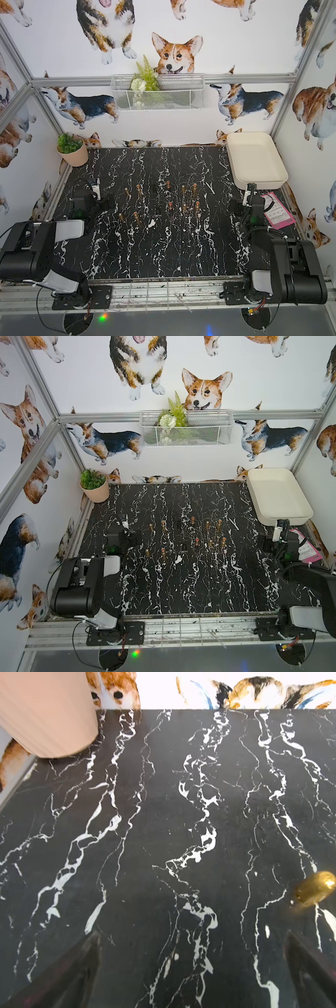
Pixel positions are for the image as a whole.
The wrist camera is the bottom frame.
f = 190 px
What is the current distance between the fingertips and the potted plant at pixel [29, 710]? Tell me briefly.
The potted plant at pixel [29, 710] sits 0.282 metres from the gripper's fingertips.
